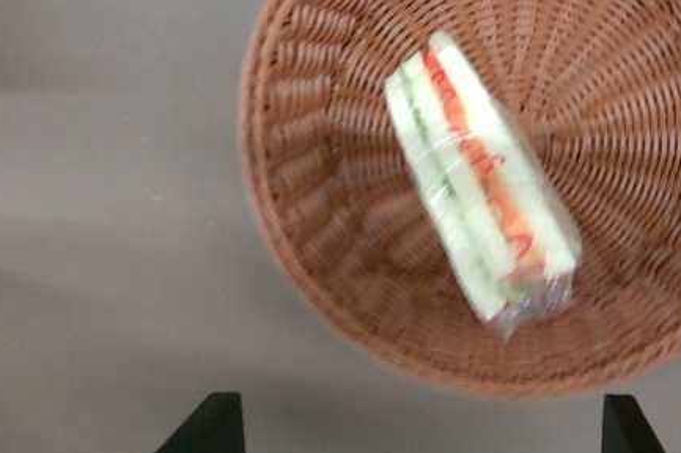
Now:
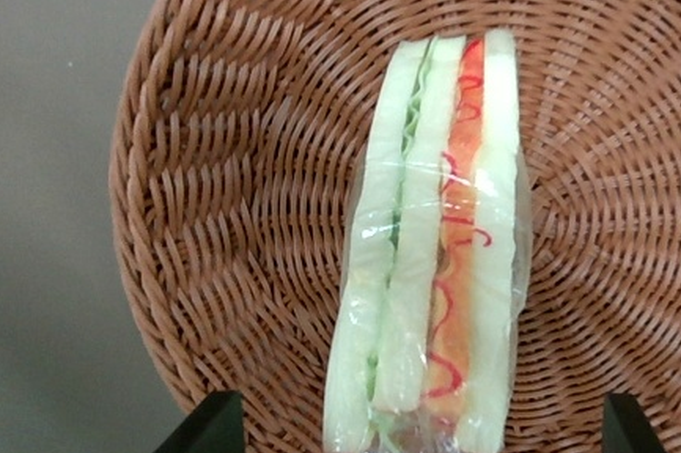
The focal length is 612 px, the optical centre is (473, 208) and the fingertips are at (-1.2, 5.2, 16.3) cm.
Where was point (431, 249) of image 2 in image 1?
[475, 184]
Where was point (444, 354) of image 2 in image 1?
[514, 232]
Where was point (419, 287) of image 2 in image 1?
[479, 207]
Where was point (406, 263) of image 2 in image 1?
[464, 200]
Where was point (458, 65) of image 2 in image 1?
[425, 70]
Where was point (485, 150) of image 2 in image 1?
[469, 110]
